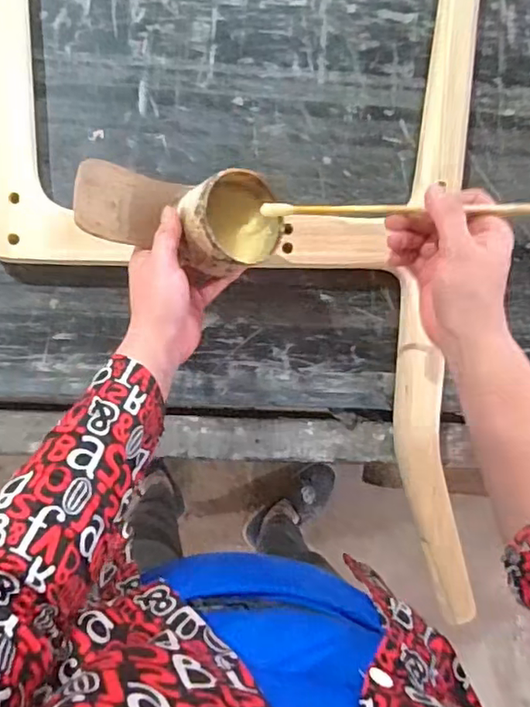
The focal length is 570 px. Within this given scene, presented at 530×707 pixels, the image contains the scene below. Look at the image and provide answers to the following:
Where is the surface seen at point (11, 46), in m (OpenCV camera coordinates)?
(-0.247, -0.298, 0.535)

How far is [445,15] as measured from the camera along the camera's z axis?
611mm

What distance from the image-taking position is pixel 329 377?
61.0cm

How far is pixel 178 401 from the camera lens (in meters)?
0.585

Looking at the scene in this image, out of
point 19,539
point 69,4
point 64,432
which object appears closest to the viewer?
point 19,539

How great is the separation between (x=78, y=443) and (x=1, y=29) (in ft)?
1.411

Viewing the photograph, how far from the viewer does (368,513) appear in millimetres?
1291

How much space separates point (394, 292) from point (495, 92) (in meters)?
0.248

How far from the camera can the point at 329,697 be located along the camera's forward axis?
10.80 inches

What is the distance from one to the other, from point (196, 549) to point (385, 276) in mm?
918

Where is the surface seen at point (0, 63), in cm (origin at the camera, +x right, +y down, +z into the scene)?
(-25.7, -28.1, 53.2)

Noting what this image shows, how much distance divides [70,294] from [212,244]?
198mm

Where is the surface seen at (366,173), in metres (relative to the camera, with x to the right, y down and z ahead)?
(0.106, -0.193, 0.620)

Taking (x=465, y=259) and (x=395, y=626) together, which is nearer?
(x=395, y=626)

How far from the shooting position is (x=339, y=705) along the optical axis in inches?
10.49

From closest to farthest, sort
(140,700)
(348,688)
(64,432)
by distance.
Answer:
(140,700) → (348,688) → (64,432)

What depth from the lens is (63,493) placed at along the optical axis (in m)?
0.353

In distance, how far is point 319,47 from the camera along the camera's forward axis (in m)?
0.613

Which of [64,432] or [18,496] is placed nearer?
[18,496]

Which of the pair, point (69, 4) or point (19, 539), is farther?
point (69, 4)

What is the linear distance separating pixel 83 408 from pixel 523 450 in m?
0.297

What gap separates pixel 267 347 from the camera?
1.967 feet

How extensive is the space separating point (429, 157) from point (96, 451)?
0.453 m
